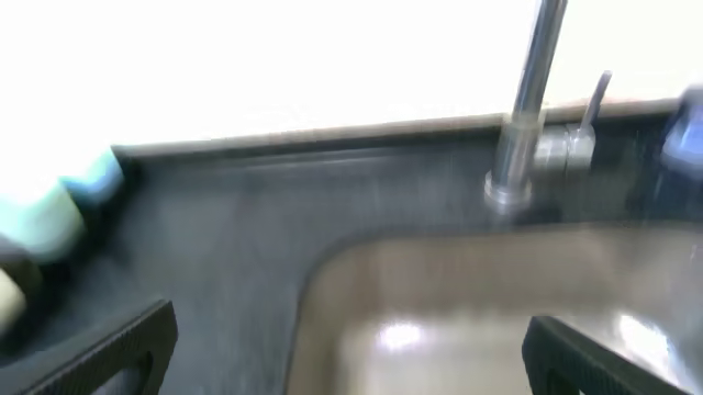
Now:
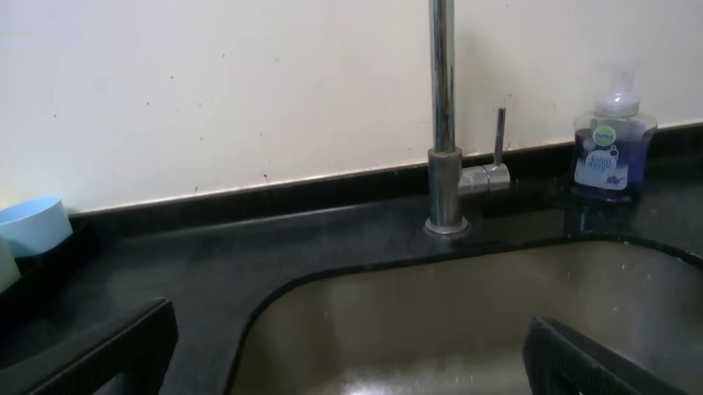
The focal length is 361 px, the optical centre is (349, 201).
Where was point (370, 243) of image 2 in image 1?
[425, 203]
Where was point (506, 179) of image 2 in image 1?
[589, 153]
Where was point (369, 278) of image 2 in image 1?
[423, 244]
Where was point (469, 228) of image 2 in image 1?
[533, 199]
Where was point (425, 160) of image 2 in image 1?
[490, 109]
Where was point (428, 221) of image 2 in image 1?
[488, 184]
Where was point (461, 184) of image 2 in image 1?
[536, 156]
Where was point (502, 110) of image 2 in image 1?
[605, 74]
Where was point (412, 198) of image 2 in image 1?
[469, 149]
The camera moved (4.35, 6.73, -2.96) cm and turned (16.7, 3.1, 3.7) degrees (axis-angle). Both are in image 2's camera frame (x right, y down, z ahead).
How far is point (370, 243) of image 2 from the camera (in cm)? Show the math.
In image 1: (425, 203)
Lens distortion: small
Corrected for the turn = (425, 203) rotated by (-16.7, -3.1, -3.7) degrees = (411, 306)
Parallax in y = 306 - 243 = 63 px
Pixels from centre = 306 - 201 = 105 px
Depth = (focal length * move down - pixels from centre * move ahead) / parallax = (361 * 6.73 - 105 * (-2.96)) / 63 = (2429.53 - (-310.8)) / 63 = 2740.33 / 63 = 43.5 cm
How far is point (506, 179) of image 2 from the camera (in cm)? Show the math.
In image 1: (589, 153)
Lens distortion: small
Corrected for the turn = (589, 153) rotated by (-16.7, -3.1, -3.7) degrees = (561, 244)
Parallax in y = 244 - 179 = 65 px
Pixels from centre = 244 - 201 = 43 px
Depth = (focal length * move down - pixels from centre * move ahead) / parallax = (361 * 6.73 - 43 * (-2.96)) / 65 = (2429.53 - (-127.28)) / 65 = 2556.81 / 65 = 39.3 cm
